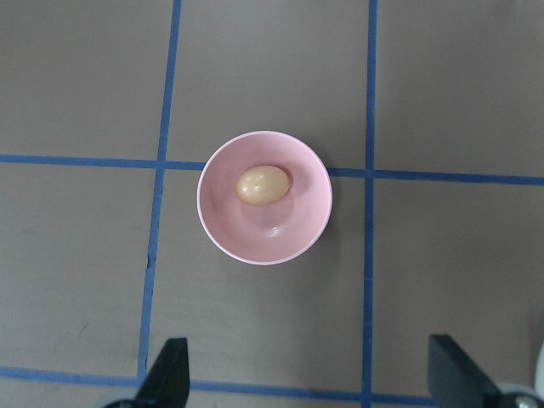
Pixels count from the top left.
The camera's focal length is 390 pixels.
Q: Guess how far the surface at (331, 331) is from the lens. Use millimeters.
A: 423 millimeters
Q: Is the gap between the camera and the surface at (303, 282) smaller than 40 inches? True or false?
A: true
